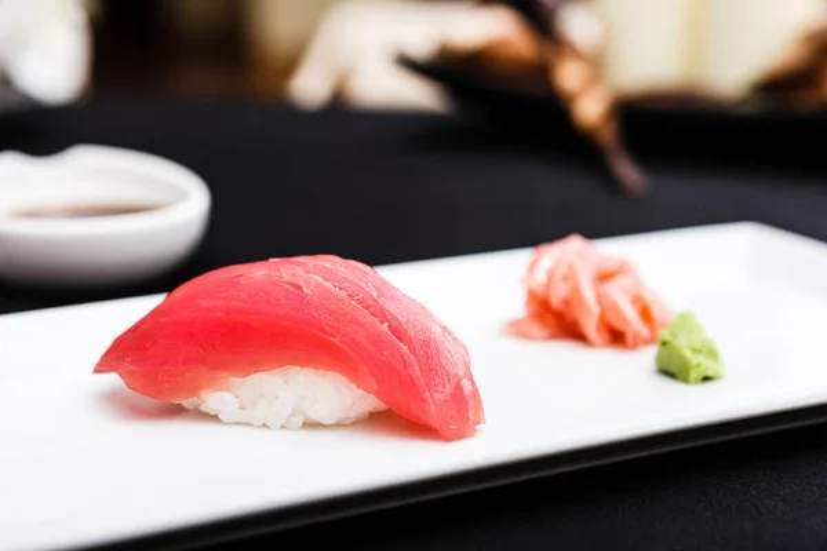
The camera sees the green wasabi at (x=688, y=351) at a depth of 0.296 m.
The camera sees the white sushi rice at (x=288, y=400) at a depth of 0.274 m.
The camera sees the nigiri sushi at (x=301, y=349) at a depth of 0.277 m.
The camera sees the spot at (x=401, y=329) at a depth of 0.276 m.
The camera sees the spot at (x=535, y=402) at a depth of 0.287 m.
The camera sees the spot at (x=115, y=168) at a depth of 0.384 m.
